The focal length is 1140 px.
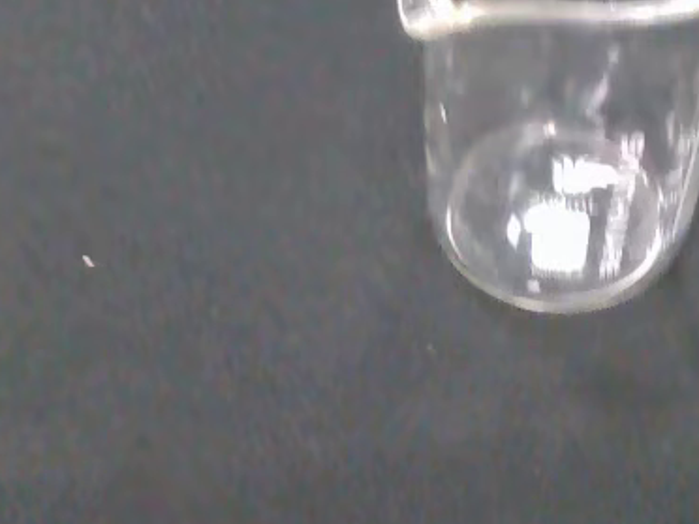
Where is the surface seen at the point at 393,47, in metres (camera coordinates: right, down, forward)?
(0.013, -0.061, 0.322)

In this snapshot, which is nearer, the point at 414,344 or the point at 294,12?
the point at 414,344

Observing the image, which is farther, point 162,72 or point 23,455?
point 162,72

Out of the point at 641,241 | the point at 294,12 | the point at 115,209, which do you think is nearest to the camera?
the point at 641,241

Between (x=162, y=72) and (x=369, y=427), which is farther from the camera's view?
(x=162, y=72)

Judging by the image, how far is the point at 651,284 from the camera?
273 millimetres

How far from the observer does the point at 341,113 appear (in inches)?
12.16

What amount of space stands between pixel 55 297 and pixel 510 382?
11.1 centimetres

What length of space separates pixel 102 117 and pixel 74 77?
1.8cm

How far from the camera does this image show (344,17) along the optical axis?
33.0 centimetres

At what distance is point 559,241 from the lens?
248 millimetres

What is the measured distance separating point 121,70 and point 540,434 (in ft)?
0.516

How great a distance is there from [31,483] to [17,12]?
0.152 metres

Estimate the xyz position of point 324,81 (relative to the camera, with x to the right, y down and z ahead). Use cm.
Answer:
(-0.7, -5.0, 31.6)

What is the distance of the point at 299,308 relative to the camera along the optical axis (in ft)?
0.900

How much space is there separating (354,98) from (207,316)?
7.8cm

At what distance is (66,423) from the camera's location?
261 millimetres

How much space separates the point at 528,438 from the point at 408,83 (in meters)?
0.110

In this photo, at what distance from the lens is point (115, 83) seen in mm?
320

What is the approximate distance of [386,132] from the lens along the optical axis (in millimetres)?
305

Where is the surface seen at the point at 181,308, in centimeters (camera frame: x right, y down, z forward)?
(-4.0, 1.1, 27.6)

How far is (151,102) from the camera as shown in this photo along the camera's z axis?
1.035 feet

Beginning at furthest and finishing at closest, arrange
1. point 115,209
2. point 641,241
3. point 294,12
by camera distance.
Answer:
point 294,12 > point 115,209 > point 641,241
